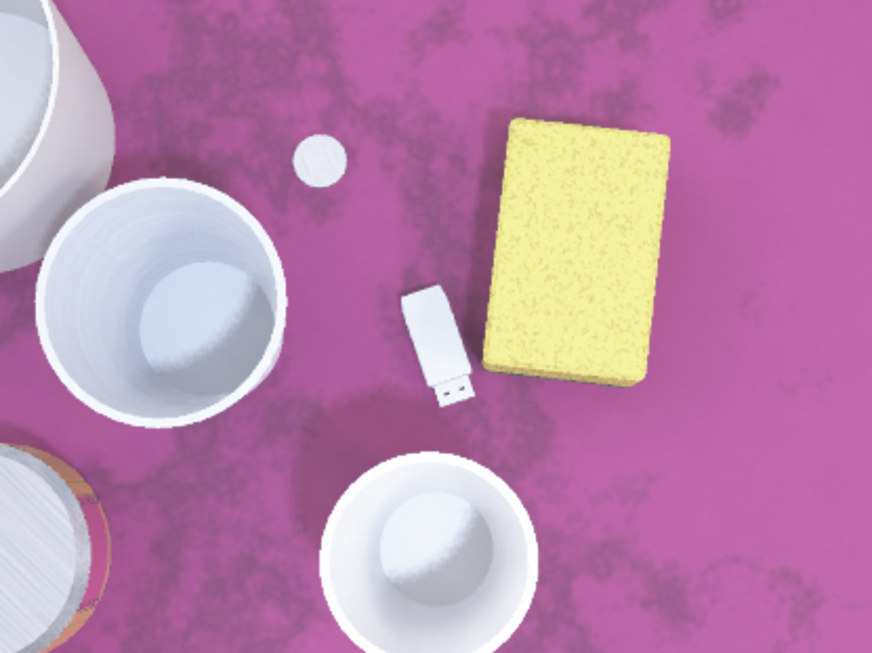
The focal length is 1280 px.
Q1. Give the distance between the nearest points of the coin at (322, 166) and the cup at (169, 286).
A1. about 1.6 inches

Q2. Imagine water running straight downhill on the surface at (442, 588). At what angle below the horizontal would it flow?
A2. about 0°

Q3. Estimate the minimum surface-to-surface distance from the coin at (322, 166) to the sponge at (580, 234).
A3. about 2.5 inches

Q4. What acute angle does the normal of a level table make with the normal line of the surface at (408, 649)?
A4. about 82°

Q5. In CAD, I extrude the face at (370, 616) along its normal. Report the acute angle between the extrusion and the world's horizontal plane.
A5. about 8°

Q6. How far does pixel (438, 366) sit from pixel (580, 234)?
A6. about 3.0 inches

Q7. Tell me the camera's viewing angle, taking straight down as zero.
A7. about 7°

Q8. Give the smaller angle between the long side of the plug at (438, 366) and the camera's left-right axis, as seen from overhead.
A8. about 71°

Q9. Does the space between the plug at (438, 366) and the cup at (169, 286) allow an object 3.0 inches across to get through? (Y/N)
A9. N

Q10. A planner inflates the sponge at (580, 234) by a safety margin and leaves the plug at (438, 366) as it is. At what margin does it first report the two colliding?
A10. about 0.2 inches

